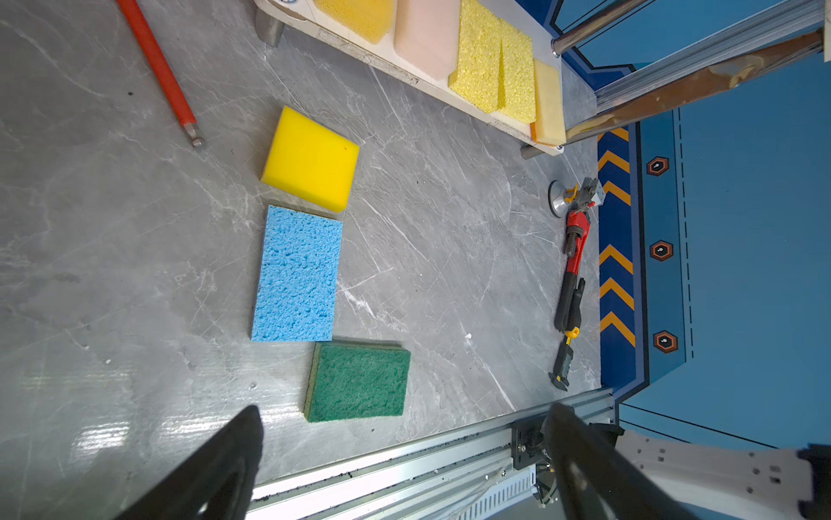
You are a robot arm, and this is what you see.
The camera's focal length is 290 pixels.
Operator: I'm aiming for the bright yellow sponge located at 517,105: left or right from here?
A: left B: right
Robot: B: right
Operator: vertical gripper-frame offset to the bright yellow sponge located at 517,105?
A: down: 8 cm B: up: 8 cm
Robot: B: up: 8 cm
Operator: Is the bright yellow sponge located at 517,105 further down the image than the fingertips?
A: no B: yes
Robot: A: no
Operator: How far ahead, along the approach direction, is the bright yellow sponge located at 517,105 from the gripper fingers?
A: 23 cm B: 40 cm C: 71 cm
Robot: B: 40 cm
